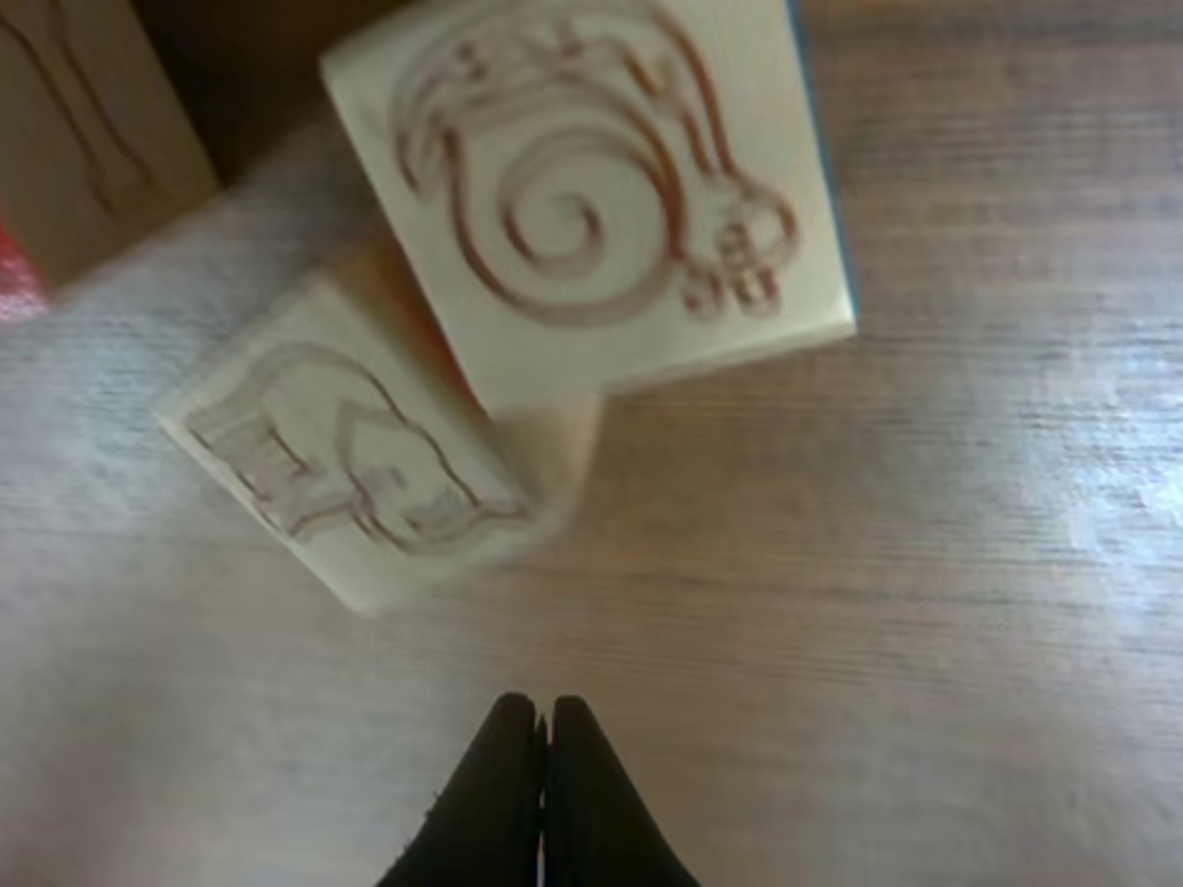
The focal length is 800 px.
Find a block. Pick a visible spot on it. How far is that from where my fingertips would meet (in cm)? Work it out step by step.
Where the fingertips would meet: pixel (536, 734), depth ~ 9.5 cm
Block: pixel (585, 134), depth ~ 5.4 cm
Ahead = object depth - fingertip depth = 5.4 - 9.5 = -4.1 cm
Right of the fingertips ~ 0.3 cm
Down from the fingertips ~ -5.5 cm
Straight-line distance = sqrt(ahead**2 + right**2 + down**2) = sqrt((-4.1)**2 + 0.3**2 + (-5.5)**2) = 6.9 cm
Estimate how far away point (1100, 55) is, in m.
0.070
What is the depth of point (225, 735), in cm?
16.4
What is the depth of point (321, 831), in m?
0.178
